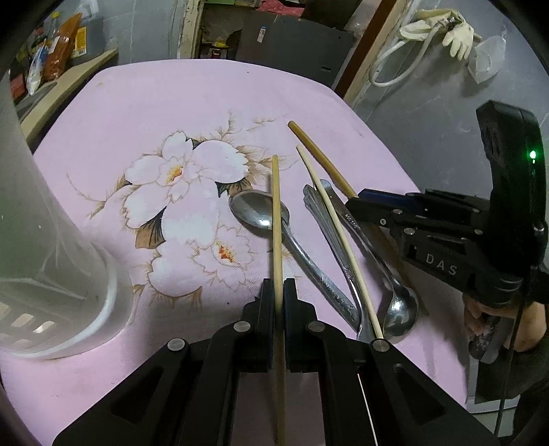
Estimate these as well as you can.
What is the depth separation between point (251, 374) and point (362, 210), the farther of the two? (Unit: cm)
6.5 centimeters
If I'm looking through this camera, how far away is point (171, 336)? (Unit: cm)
9.1 centimeters
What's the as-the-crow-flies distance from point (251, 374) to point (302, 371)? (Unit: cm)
4.1 centimeters
